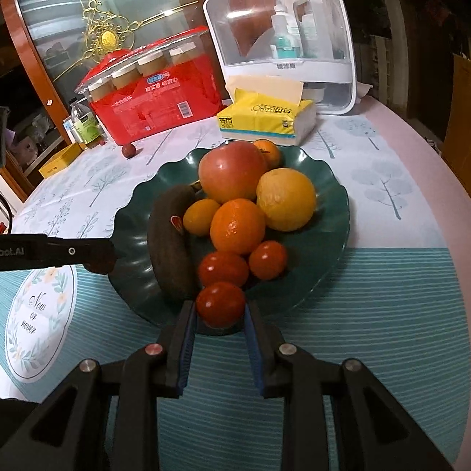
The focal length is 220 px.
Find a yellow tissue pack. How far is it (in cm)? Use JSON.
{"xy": [255, 115], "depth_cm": 27.0}
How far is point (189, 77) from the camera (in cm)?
34.7
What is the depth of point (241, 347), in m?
0.147
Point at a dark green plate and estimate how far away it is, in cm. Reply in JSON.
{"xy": [316, 247], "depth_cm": 16.1}
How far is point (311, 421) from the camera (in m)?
0.042
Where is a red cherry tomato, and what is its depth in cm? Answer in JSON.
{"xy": [221, 301], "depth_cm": 11.2}
